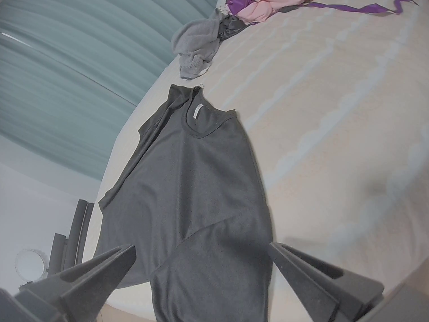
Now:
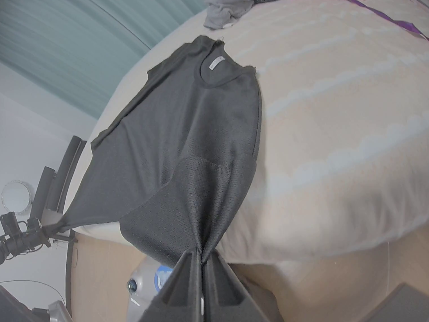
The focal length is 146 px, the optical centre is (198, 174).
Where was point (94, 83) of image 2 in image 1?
[91, 146]
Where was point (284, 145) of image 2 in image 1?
[309, 214]
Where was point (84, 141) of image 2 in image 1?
[91, 203]
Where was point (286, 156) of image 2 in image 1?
[315, 226]
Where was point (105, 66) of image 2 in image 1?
[98, 129]
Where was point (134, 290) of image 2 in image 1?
out of view
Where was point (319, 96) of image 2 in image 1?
[330, 140]
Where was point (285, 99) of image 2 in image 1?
[294, 152]
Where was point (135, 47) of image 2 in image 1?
[122, 105]
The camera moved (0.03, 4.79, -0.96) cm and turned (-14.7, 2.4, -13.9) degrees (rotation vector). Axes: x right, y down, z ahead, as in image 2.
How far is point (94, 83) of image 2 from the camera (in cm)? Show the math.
Match in image 1: (91, 146)
Lens distortion: too large to triangulate
Depth by eye ~ 157.8 cm
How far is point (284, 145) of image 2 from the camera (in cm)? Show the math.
Match in image 1: (309, 214)
Lens distortion: too large to triangulate
Depth by eye ~ 11.2 cm
